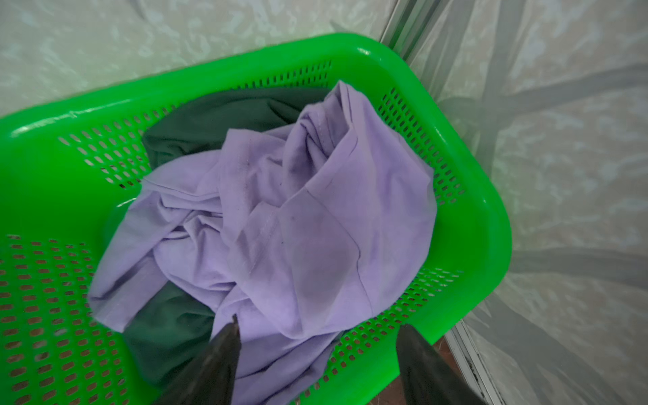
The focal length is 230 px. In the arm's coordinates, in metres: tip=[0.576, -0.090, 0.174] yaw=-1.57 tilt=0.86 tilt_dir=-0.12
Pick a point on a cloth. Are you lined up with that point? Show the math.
Cloth: at (287, 225)
Spot straight below the gripper: (299, 323)
Offset right in the picture ~ -0.012 m
Offset up in the picture ~ 0.055 m
Picture right, in the arm's axes = (cos(yaw), sin(yaw)) = (cos(-1.57), sin(-1.57)) = (0.001, -1.000)
Picture up, in the arm's axes = (-sin(yaw), cos(yaw)) = (1.000, 0.001)
Move = offset right * picture right + offset up * picture up = -0.012 * (0.001, -1.000) + 0.055 * (1.000, 0.001) = (0.055, 0.012) m
Goal = tip + move = (0.576, -0.090) + (0.055, 0.012) = (0.631, -0.078) m
Length of the move = sqrt(0.055**2 + 0.012**2) = 0.056 m
Lined up (within 0.02 m)? 0.056 >= 0.02, so no
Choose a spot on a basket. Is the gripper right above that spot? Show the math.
Basket: at (73, 156)
Spot straight below the gripper: (299, 323)
Offset right in the picture ~ -0.181 m
Offset up in the picture ~ 0.113 m
Picture right, in the arm's axes = (cos(yaw), sin(yaw)) = (cos(-1.57), sin(-1.57)) = (0.001, -1.000)
Picture up, in the arm's axes = (-sin(yaw), cos(yaw)) = (1.000, 0.001)
Move = offset right * picture right + offset up * picture up = -0.181 * (0.001, -1.000) + 0.113 * (1.000, 0.001) = (0.113, 0.181) m
Goal = tip + move = (0.576, -0.090) + (0.113, 0.181) = (0.689, 0.091) m
Length of the move = sqrt(0.113**2 + 0.181**2) = 0.213 m
Lined up (within 0.02 m)? 0.213 >= 0.02, so no
